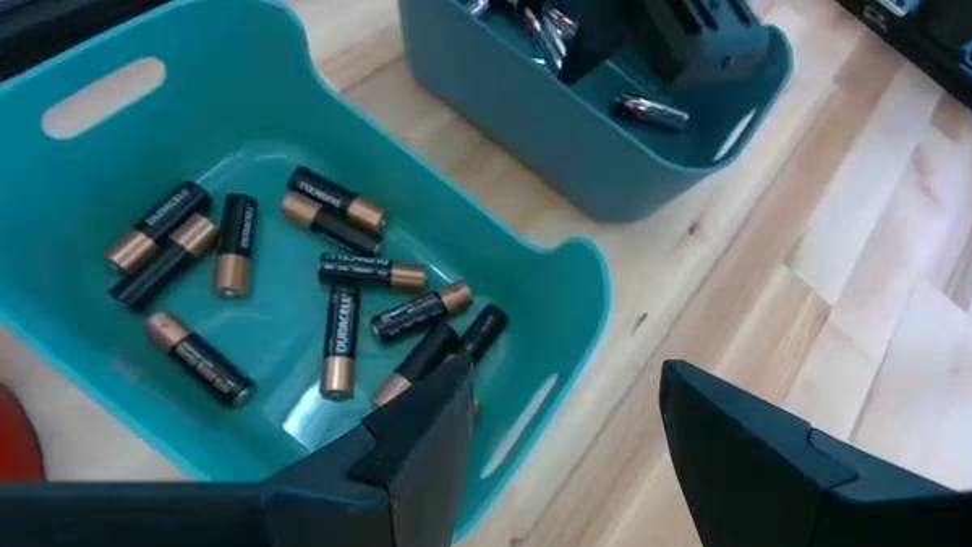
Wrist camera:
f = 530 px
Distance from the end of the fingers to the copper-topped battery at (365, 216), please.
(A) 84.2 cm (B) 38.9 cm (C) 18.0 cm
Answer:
C
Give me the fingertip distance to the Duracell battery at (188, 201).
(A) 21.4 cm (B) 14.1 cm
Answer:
A
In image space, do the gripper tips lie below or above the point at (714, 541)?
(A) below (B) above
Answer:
B
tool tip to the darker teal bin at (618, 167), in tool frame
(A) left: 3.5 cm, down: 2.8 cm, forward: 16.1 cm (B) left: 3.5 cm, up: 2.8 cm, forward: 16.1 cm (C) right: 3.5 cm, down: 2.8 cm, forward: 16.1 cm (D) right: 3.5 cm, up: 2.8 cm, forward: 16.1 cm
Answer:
D
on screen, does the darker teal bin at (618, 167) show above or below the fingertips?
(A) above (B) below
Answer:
A
